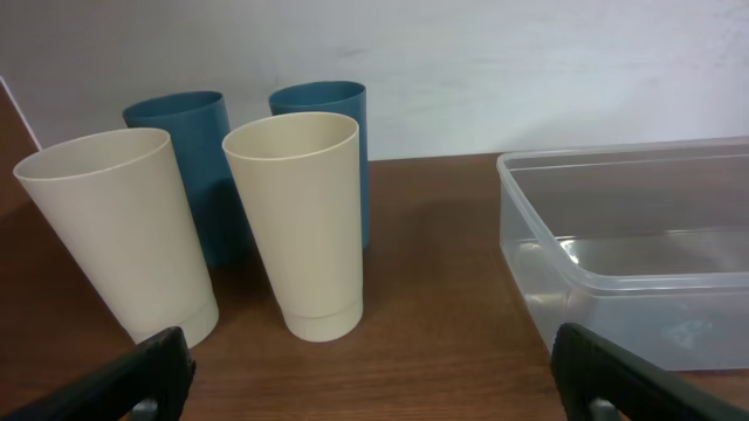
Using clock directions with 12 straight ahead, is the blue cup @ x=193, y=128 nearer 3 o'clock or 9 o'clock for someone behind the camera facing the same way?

9 o'clock

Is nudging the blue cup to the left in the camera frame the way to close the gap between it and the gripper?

No

